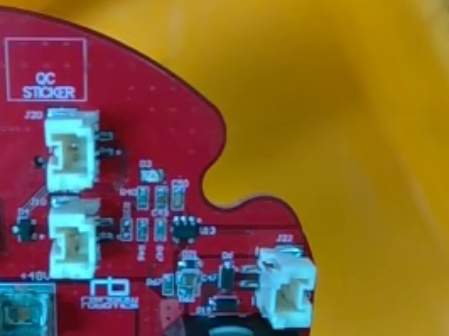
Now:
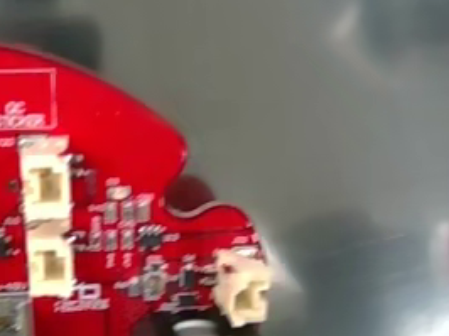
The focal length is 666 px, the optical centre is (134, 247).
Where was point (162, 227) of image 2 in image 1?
moved
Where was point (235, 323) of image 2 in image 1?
moved
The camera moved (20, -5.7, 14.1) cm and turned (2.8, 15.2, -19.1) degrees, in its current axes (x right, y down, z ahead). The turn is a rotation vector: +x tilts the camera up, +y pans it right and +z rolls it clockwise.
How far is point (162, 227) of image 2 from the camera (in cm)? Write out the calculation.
Match in image 1: it moved, so can't triangulate
Estimated depth ~ 9.0 cm
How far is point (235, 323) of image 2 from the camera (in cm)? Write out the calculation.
Match in image 1: it moved, so can't triangulate
Estimated depth ~ 9.0 cm
